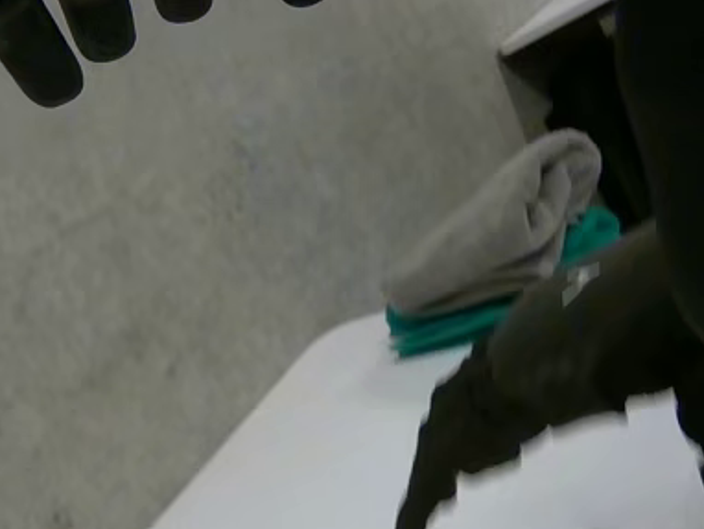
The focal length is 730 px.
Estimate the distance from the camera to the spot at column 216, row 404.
84.1 centimetres
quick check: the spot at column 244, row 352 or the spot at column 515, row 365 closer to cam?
the spot at column 515, row 365
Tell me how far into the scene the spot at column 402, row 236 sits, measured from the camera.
120.0 centimetres
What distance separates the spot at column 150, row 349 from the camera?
78.6 centimetres
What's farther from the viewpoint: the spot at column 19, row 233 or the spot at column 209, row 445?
the spot at column 209, row 445
